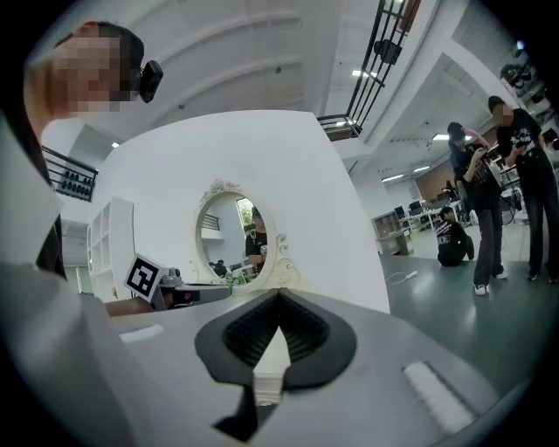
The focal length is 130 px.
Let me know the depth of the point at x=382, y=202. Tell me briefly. Relative to the camera, the point at x=382, y=202 sits at a depth of 3620 mm.
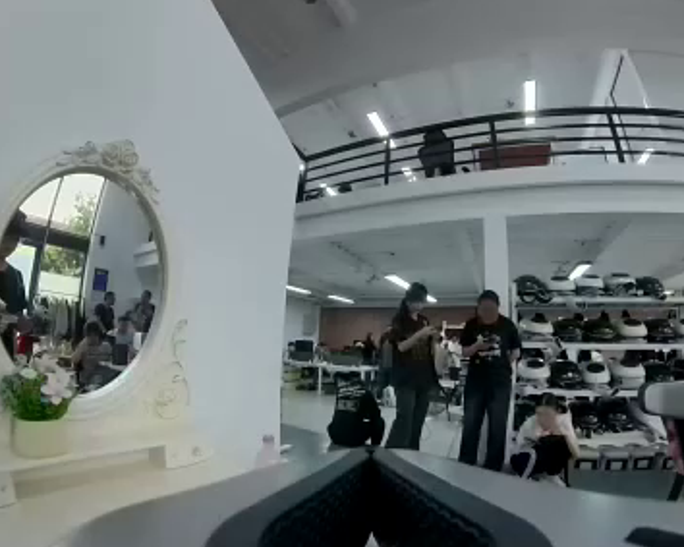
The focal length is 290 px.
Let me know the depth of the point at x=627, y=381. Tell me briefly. Relative to the camera, the point at x=627, y=381 sits at a depth of 1774 mm.
